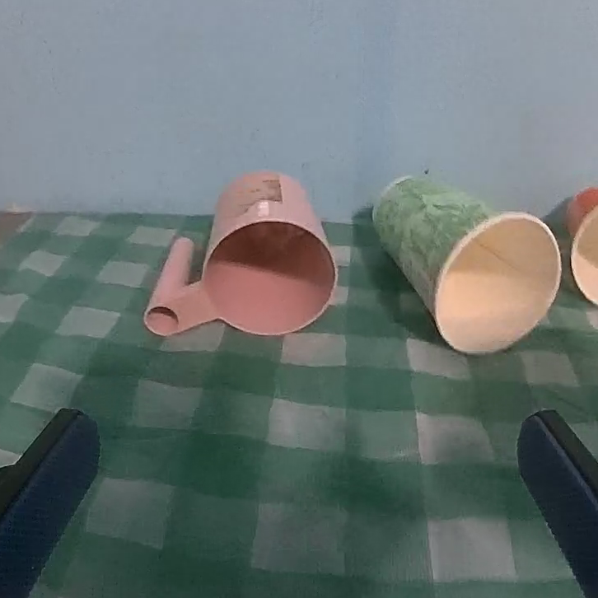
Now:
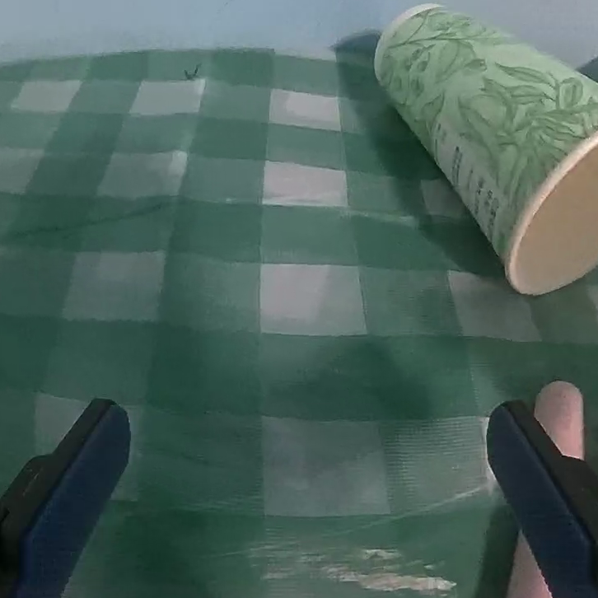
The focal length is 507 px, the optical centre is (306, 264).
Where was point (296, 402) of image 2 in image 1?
[295, 396]
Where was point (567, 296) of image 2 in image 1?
[501, 356]
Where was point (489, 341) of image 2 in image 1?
[431, 376]
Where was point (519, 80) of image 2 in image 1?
[443, 211]
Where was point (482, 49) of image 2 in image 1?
[427, 197]
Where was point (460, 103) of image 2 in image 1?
[410, 231]
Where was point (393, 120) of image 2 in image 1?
[384, 257]
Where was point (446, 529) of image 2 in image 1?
[385, 471]
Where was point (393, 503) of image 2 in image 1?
[350, 451]
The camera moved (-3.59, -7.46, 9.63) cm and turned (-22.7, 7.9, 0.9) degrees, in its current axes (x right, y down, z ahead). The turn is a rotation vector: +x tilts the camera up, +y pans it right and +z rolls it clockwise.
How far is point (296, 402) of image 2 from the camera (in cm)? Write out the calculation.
Match in image 1: (295, 396)
Lens distortion: small
Corrected for the turn = (295, 396) rotated by (22.7, -7.9, -0.9) degrees = (225, 193)
Disparity in y = 193 - 402 = -209 px
Pixels from centre = 193 - 264 = -71 px
Depth = (focal length * move down - pixels from centre * move ahead) / disparity = (507 * (-7.46) - (-71) * 9.63) / (-209) = (-3782.22 - (-683.73)) / (-209) = -3098.49 / (-209) = 14.8 cm
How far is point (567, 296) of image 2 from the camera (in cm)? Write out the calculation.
Match in image 1: (501, 356)
Lens distortion: too large to triangulate
Estimated depth ≈ 19.0 cm
